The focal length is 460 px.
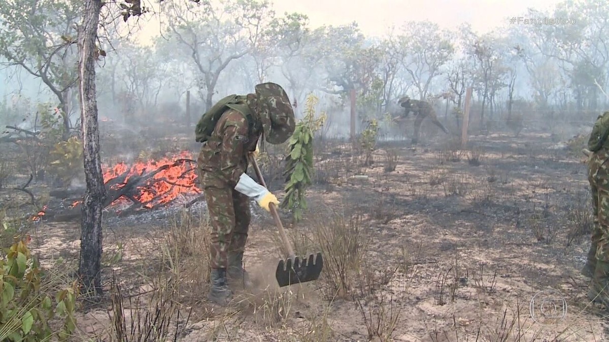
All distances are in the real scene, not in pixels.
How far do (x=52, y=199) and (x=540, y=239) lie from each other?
6577mm

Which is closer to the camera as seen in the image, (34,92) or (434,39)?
(434,39)

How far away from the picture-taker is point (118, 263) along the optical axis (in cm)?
425

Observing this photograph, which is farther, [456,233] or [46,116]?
[46,116]

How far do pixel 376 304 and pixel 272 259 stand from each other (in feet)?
3.71

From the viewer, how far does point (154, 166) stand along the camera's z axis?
7.93 metres

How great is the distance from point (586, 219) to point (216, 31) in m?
21.2

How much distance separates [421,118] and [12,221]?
11.7m

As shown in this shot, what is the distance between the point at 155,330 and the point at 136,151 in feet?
33.6

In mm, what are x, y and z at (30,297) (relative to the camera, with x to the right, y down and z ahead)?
(-1520, 701, 2531)

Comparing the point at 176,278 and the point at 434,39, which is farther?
the point at 434,39

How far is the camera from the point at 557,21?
27781 mm

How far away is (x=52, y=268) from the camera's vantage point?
3.76 meters

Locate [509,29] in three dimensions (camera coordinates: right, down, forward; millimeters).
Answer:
(17063, -11811, 37906)

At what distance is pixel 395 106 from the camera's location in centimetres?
2459

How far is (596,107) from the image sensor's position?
24.6 m

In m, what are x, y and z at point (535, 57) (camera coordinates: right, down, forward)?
(19.05, -9.43, 37.66)

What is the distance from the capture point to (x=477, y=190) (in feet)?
24.4

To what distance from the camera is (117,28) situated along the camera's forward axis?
19859mm

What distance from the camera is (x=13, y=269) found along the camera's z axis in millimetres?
2260

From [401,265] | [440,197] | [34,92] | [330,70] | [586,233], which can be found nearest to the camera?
[401,265]

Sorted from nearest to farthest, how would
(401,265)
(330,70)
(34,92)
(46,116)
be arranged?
(401,265)
(46,116)
(330,70)
(34,92)

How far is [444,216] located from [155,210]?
153 inches
